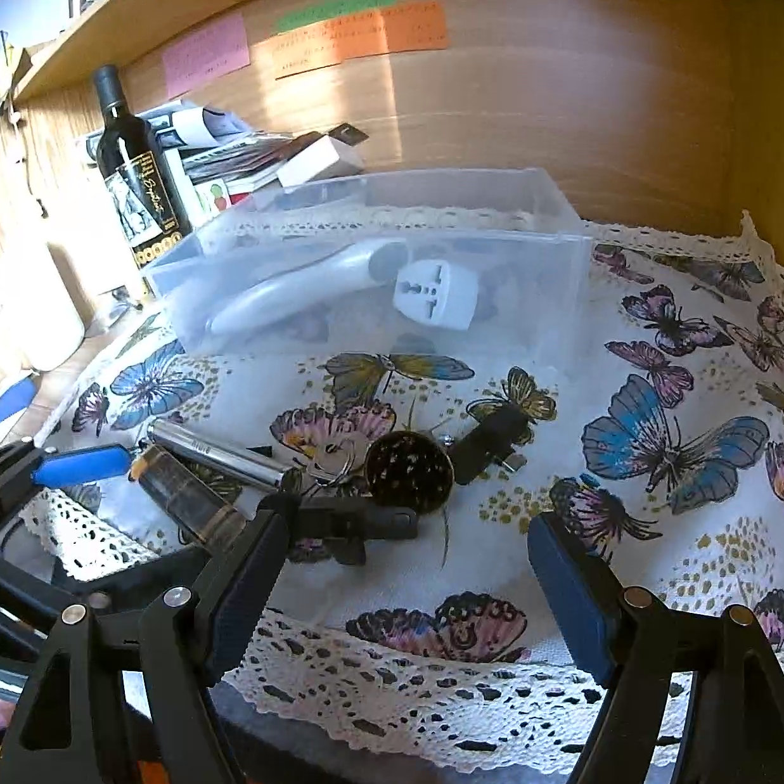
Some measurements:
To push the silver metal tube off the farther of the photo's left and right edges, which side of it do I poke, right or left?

Left

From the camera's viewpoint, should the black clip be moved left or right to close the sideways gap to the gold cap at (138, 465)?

Left

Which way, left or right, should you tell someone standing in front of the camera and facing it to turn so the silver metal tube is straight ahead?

Right

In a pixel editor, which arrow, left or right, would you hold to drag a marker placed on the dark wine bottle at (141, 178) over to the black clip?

Right

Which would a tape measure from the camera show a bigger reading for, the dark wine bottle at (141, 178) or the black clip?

The dark wine bottle

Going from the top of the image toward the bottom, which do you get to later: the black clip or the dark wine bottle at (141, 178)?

The black clip

